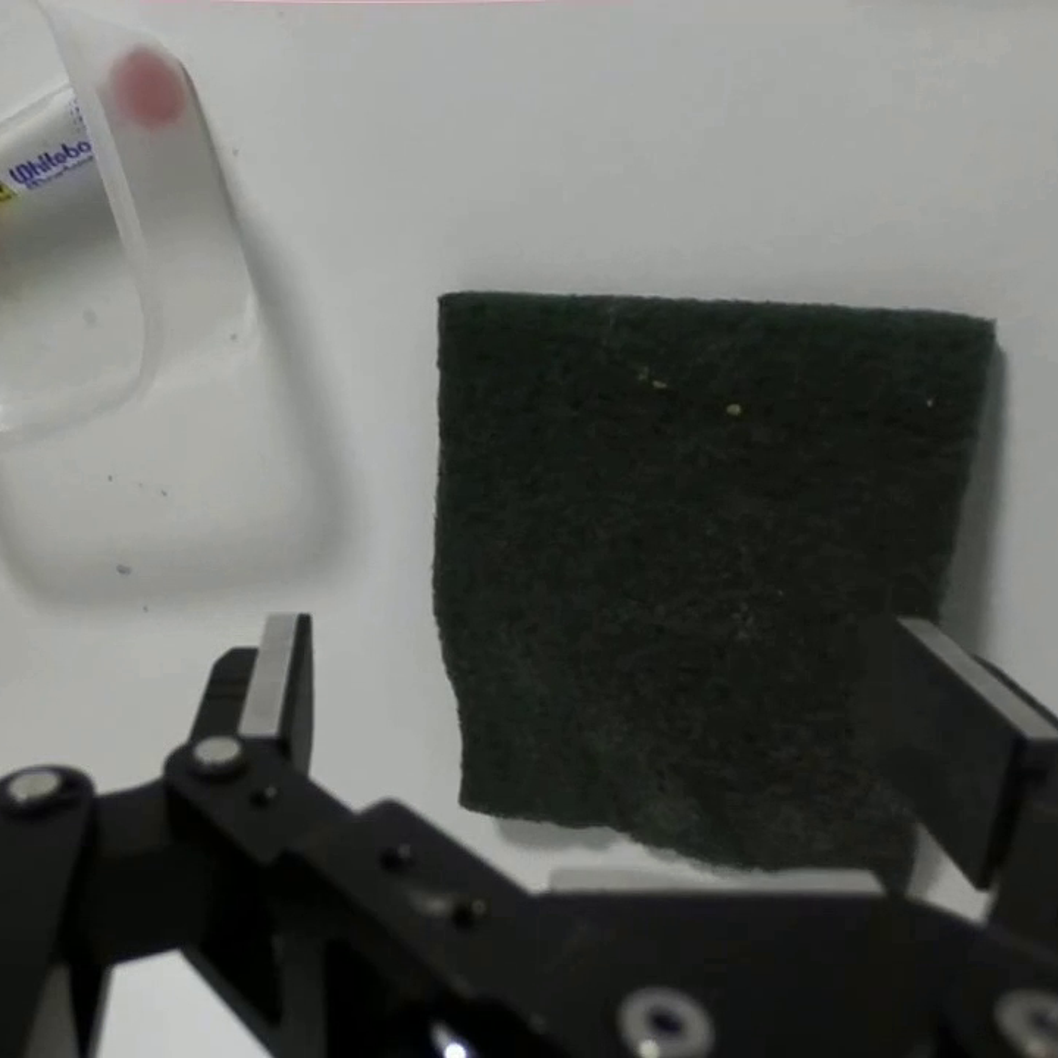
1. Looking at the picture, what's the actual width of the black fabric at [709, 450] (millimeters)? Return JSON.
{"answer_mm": 119}
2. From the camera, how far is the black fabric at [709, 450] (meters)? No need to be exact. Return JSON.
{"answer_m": 0.24}
